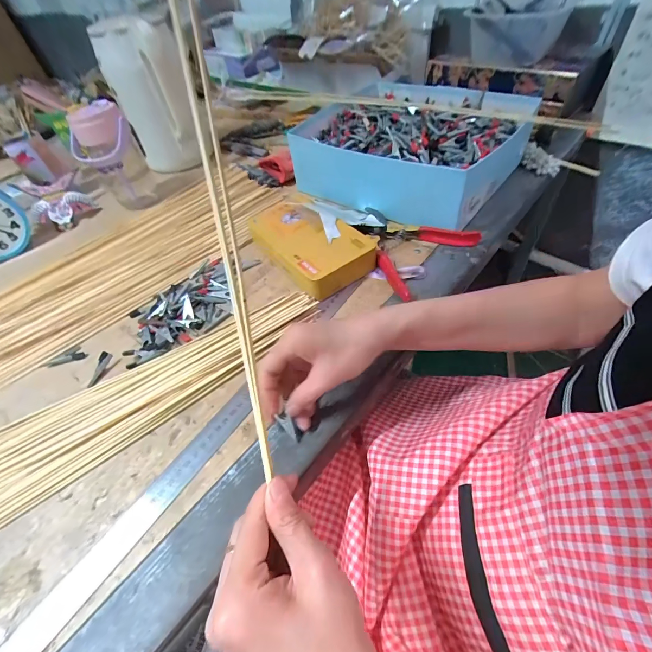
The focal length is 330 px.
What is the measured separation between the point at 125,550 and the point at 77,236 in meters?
0.552

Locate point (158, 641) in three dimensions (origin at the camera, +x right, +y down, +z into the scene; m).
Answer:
(-0.117, 0.220, 0.230)

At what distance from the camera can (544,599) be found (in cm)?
23.1

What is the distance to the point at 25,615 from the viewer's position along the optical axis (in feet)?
0.826

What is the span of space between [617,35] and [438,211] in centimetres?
54.5

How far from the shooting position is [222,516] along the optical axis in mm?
277

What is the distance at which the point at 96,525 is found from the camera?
28.8 centimetres

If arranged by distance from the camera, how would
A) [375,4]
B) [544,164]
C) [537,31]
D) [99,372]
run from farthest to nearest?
[375,4], [537,31], [544,164], [99,372]

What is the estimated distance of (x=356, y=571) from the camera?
0.311 metres

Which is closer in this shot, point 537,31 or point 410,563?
point 410,563

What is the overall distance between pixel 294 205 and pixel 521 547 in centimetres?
46.2

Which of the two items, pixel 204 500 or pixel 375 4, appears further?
pixel 375 4

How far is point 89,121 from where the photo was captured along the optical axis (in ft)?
1.733

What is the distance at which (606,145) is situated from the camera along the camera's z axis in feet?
2.415

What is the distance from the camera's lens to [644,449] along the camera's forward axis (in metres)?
0.173

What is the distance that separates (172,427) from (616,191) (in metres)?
1.047

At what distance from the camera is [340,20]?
78.9cm

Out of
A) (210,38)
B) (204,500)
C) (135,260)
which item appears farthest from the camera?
(210,38)

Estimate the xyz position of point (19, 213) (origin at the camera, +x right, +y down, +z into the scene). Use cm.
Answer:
(-51.5, -18.9, 55.5)

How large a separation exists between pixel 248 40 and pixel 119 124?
0.643m

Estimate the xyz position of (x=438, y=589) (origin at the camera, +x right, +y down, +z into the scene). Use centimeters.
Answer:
(10.0, 23.3, 29.2)

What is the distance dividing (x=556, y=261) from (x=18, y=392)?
47.08 inches
